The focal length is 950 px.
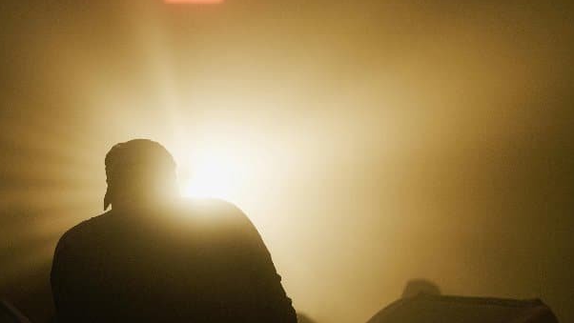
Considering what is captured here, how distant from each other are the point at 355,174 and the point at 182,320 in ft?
10.1

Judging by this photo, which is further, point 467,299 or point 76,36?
point 76,36

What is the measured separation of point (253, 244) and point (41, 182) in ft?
9.70

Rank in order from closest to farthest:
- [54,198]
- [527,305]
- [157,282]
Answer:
[157,282]
[527,305]
[54,198]

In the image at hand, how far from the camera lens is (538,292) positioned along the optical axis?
4.96 meters

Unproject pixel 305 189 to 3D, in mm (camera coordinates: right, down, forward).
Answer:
(94, 144, 4990)

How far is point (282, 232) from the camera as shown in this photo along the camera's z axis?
495 cm

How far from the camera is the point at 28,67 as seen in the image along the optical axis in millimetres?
4820

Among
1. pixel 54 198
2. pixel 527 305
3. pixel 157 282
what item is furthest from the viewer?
pixel 54 198

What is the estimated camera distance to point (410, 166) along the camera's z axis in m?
5.04

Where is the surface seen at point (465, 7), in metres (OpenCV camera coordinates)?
(0.92, -0.80, 5.05)

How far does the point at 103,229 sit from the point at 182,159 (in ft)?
9.07

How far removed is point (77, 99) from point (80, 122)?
0.39 feet

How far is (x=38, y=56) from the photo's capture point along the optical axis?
483 centimetres

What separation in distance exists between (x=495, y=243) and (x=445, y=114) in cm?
71

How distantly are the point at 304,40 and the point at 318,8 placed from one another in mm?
185

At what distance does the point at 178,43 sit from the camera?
4907mm

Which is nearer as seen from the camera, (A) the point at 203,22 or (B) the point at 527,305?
(B) the point at 527,305

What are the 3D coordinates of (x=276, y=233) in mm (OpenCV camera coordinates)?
(-58, 375, 4944)

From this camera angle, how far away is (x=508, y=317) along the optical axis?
3.28m

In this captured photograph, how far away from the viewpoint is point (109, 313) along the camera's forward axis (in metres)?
2.05

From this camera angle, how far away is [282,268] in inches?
194

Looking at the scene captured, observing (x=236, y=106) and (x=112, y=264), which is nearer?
(x=112, y=264)
